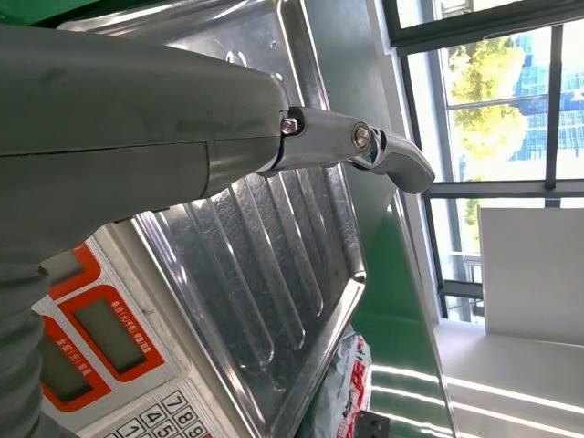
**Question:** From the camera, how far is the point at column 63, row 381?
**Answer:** About 20.4 centimeters.

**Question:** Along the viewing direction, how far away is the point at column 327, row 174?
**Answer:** 39.2 centimeters or so.

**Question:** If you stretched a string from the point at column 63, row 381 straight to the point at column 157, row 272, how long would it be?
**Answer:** The distance is about 7.7 centimeters.

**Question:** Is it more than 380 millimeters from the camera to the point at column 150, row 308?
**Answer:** no

